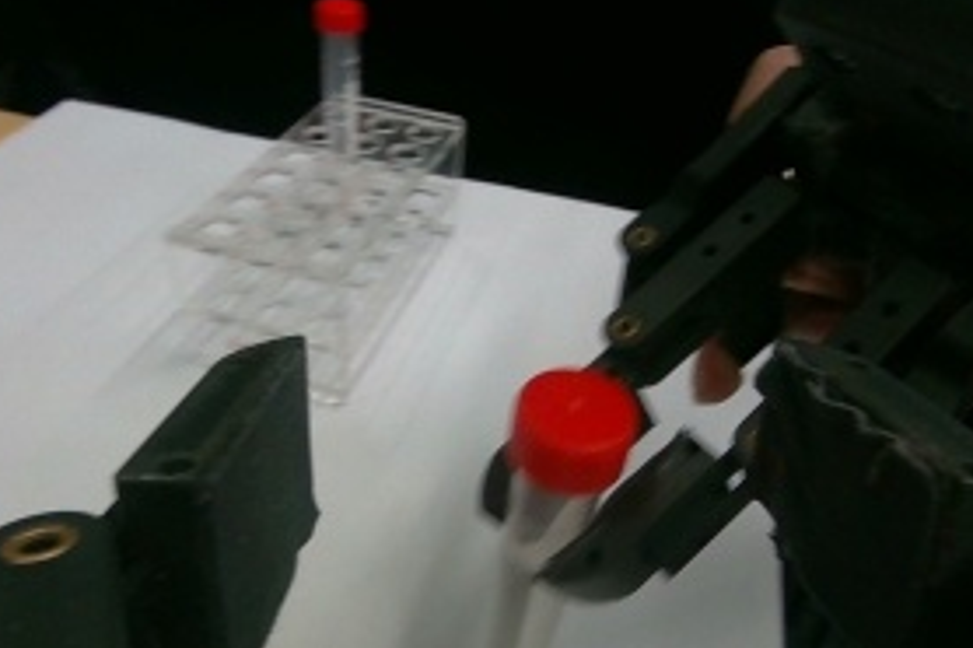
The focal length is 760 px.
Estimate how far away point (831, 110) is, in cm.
16.3
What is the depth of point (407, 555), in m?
0.292
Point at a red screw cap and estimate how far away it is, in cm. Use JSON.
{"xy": [575, 425], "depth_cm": 12.9}
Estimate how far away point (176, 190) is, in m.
0.471
